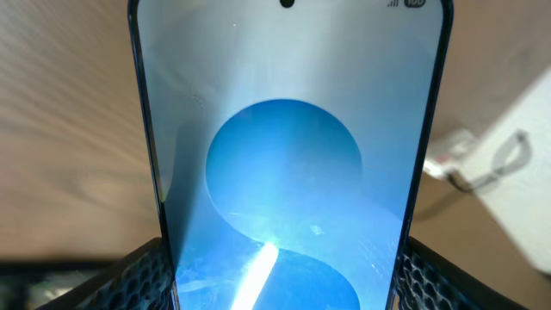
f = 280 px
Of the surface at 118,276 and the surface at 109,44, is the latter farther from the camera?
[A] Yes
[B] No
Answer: A
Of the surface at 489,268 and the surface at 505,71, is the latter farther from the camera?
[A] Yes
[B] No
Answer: B
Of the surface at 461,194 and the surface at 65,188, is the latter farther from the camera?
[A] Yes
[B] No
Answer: B
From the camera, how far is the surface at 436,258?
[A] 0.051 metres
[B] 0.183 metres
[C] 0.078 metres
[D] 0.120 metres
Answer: C
